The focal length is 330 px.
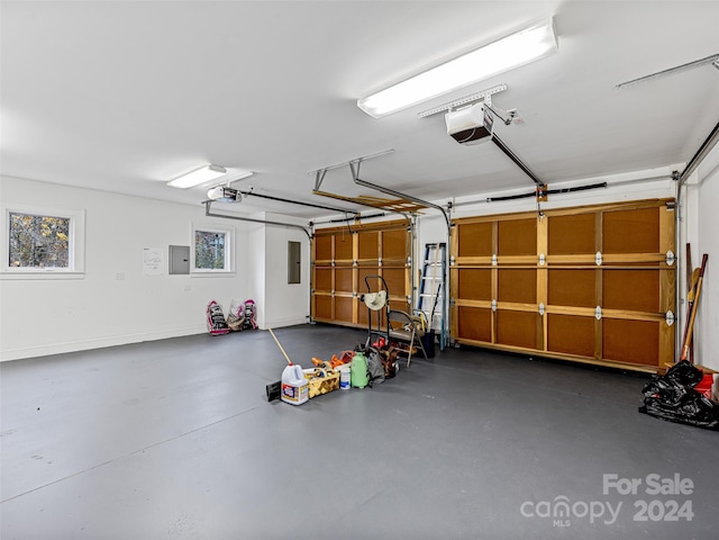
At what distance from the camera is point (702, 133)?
119 inches

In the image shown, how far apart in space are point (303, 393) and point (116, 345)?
14.0 feet

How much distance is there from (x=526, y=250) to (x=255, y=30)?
4680 millimetres

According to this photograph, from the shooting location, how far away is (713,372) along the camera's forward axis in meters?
2.95

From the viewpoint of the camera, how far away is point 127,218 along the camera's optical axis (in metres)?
5.76

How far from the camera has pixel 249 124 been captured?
2.95 meters

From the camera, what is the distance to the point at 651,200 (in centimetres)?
412

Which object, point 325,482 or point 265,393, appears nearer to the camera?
point 325,482

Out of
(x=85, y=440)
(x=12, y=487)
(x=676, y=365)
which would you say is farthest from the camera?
(x=676, y=365)

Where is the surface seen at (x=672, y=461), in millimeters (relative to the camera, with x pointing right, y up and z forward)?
(2186, -1338, 2283)

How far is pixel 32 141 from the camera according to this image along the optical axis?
3.34 meters

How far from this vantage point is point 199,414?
9.91 ft

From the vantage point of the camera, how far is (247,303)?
7359mm

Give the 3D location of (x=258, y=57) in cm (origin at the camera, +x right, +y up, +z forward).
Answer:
(-61, 129, 199)

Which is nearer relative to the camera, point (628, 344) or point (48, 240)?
point (628, 344)

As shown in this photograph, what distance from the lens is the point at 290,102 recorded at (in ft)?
8.35

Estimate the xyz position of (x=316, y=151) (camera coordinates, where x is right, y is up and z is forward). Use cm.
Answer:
(-48, 131, 362)

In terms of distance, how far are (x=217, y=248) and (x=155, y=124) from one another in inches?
181

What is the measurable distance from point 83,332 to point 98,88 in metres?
4.55

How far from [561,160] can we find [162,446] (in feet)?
16.0

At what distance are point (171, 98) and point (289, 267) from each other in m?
5.57

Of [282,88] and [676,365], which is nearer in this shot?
[282,88]

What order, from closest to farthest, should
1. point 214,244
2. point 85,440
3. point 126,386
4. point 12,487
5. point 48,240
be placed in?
point 12,487, point 85,440, point 126,386, point 48,240, point 214,244
